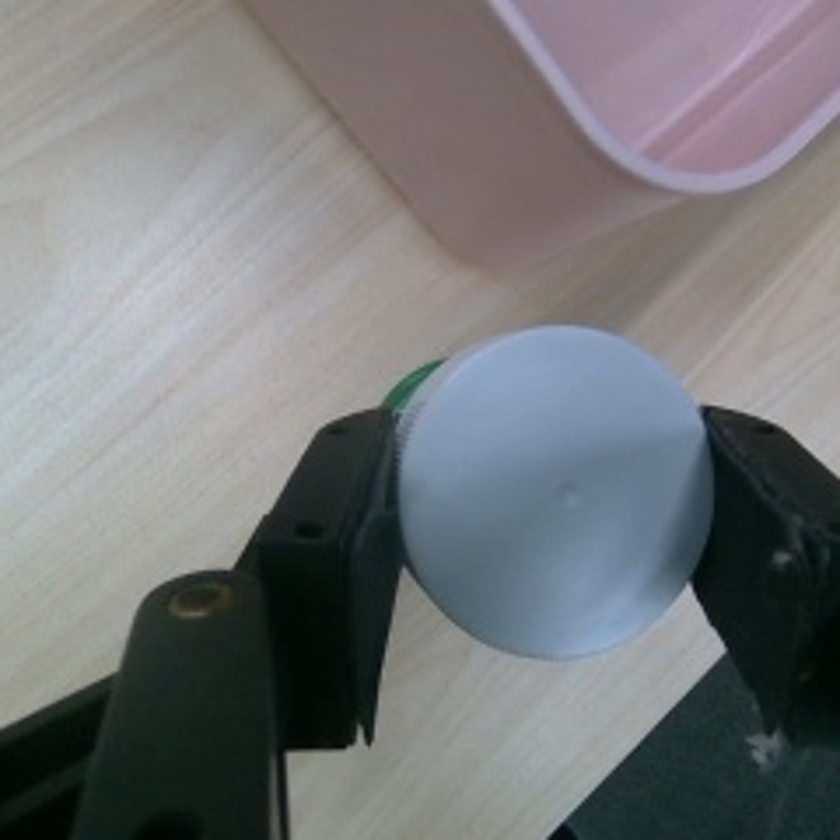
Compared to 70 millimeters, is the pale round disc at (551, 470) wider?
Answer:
no
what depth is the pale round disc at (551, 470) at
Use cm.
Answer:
9.2 centimeters
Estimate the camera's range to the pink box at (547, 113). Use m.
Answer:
0.122 meters
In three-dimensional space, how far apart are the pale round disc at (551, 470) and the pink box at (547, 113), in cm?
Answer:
6.3 centimeters
